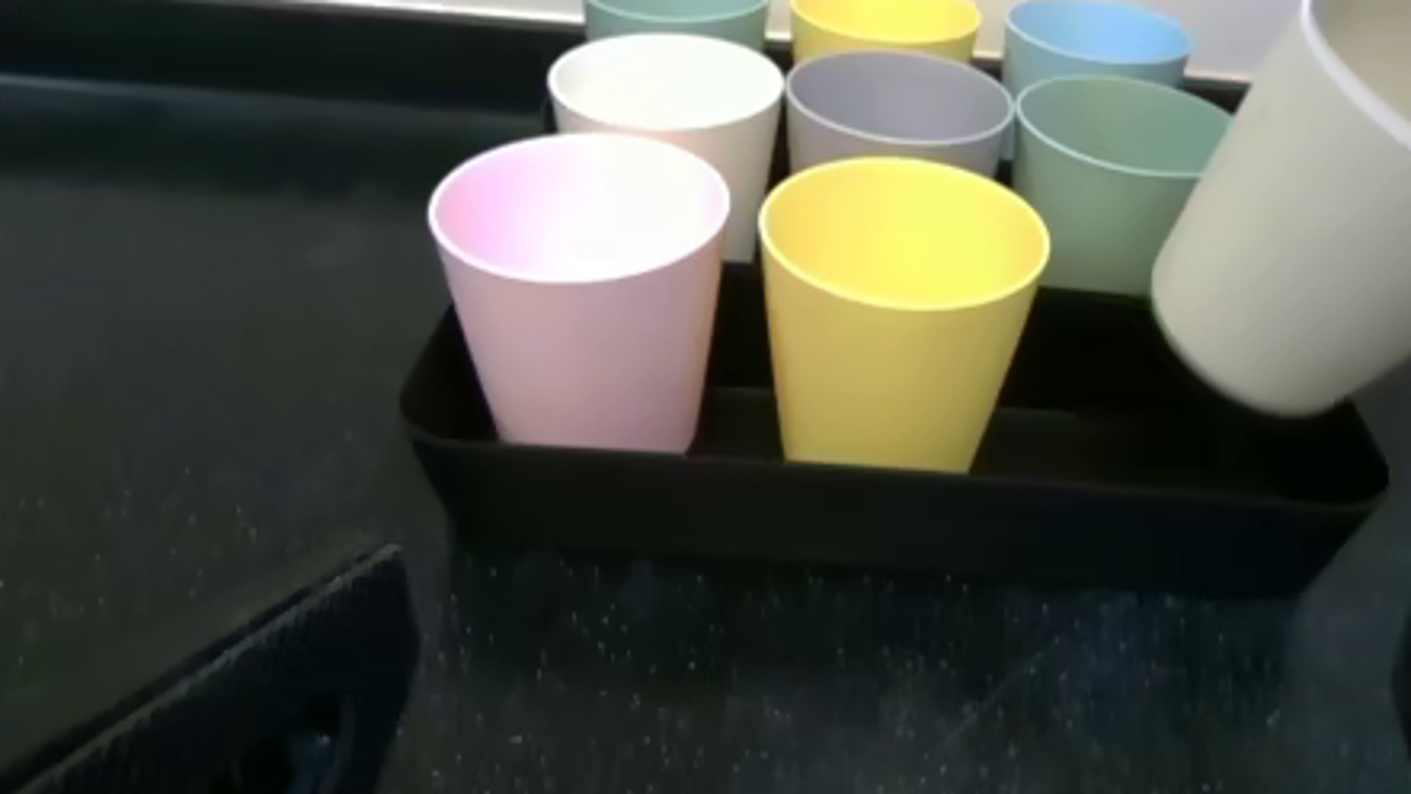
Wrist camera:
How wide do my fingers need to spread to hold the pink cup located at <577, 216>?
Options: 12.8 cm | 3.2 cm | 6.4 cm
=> 6.4 cm
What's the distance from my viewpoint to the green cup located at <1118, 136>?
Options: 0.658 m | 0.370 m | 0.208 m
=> 0.370 m
